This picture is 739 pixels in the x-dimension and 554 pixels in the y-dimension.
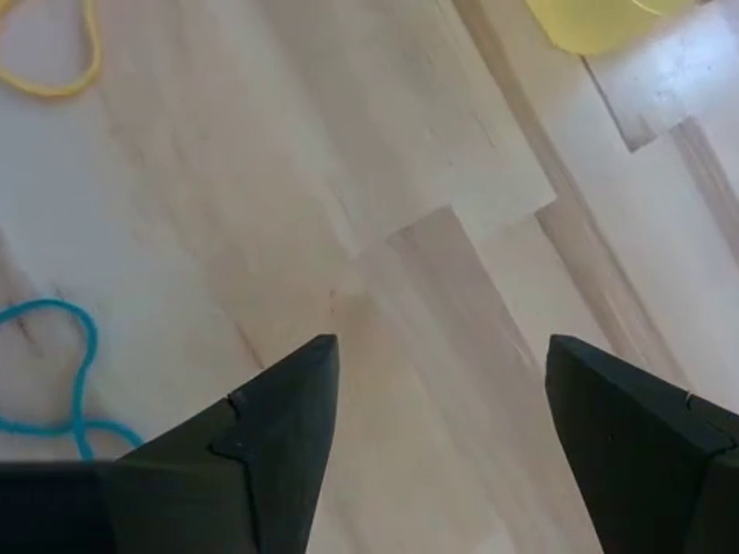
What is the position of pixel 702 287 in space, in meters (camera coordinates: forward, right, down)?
(0.212, 0.149, 0.004)

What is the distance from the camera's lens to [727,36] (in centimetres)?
22.9

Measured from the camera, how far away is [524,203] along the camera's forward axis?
0.197 m

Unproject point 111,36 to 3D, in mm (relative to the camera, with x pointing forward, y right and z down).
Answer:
(171, -85, -79)

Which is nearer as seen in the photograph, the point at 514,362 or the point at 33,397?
the point at 33,397

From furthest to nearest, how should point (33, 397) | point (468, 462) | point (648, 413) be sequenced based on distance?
1. point (468, 462)
2. point (33, 397)
3. point (648, 413)

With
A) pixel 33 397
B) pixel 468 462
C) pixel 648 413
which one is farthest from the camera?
pixel 468 462

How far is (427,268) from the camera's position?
186mm

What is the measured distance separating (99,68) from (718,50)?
0.265 metres

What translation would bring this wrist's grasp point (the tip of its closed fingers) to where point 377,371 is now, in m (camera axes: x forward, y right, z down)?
(0.070, -0.015, 0.015)

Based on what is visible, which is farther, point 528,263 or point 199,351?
point 528,263

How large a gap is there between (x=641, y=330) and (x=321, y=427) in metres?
0.167

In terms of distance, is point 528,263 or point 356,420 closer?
point 356,420

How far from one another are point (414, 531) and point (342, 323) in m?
0.078

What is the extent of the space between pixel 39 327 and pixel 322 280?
87 mm

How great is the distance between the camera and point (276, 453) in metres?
0.068

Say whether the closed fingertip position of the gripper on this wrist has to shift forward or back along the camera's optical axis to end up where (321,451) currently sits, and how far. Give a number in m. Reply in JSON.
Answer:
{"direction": "back", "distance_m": 0.019}

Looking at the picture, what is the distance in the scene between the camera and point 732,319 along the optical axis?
21.4 cm

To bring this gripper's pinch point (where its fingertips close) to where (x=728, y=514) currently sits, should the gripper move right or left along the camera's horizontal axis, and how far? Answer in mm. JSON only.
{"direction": "right", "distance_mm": 22}

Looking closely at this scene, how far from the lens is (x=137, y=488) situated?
0.040 meters

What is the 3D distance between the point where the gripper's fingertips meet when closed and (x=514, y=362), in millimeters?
91

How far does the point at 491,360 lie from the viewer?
18.8 centimetres

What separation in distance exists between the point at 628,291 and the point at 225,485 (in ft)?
0.641

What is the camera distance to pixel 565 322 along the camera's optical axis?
0.196 meters

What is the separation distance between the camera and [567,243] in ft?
0.655

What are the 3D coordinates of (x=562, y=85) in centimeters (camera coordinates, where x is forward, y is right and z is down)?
(20.6, 8.2, -8.1)

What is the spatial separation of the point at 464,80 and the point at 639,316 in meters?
0.122
